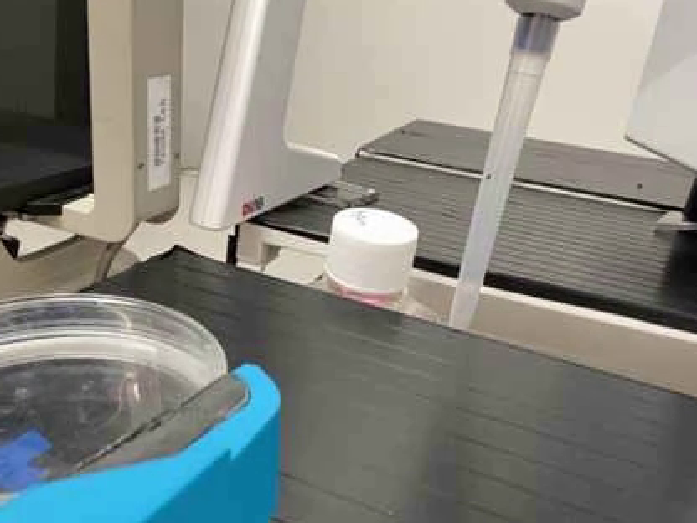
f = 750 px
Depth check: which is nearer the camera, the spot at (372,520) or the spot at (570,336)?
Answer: The spot at (372,520)
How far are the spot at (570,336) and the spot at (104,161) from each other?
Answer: 0.232 m
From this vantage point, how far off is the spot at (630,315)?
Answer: 0.359 m
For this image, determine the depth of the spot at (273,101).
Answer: 0.390 m
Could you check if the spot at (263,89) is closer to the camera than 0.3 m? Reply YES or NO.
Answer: NO
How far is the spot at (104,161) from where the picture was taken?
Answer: 0.346 m
